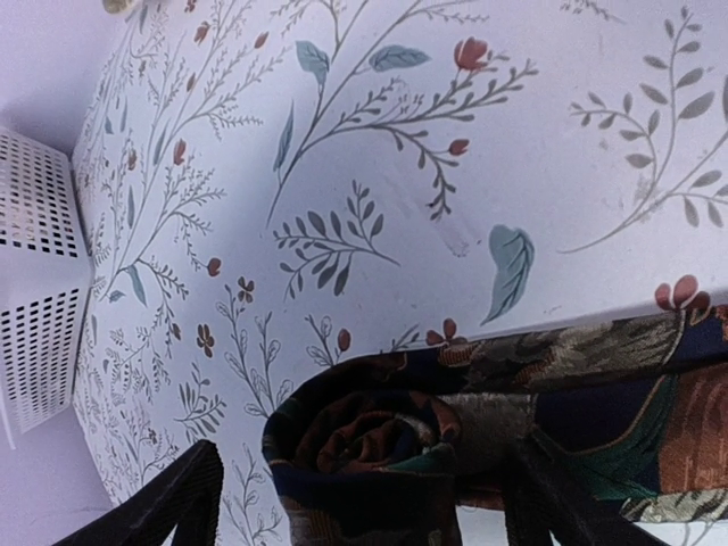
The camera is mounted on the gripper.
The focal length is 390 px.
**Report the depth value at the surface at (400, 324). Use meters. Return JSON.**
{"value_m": 0.122}

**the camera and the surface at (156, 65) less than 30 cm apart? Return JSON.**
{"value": true}

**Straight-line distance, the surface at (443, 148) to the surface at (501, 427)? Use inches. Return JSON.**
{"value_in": 3.2}

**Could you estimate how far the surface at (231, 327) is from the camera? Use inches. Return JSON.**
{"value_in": 6.8}

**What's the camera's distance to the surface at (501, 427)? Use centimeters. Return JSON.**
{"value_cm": 9.4}

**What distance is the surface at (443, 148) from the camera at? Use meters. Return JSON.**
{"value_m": 0.111}

